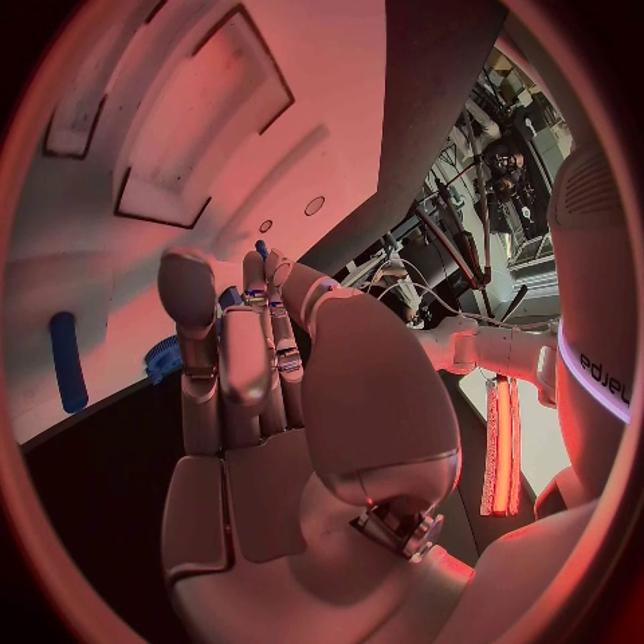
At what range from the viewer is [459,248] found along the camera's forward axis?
1.899ft

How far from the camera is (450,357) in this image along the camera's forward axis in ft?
1.201

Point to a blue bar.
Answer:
(63, 358)

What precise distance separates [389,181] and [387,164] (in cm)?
5.9

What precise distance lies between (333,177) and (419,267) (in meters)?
1.466

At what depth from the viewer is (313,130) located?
0.087 meters

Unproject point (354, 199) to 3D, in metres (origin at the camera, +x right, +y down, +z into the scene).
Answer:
(0.049, -0.126, 0.211)

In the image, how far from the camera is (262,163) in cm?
8.7

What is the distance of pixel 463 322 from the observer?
0.373 m

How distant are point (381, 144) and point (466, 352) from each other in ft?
1.403

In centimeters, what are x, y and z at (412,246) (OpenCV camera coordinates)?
(79.7, -50.0, 134.1)

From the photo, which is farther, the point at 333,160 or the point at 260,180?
the point at 333,160

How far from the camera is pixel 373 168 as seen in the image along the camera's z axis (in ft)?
0.554

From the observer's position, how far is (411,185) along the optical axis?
298 mm

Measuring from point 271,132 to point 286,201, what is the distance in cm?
5.4

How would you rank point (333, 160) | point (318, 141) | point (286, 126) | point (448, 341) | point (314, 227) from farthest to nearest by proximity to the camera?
point (448, 341) > point (314, 227) > point (333, 160) > point (318, 141) > point (286, 126)

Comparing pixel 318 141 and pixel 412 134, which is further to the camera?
pixel 412 134

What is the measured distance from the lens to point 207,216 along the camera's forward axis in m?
0.093
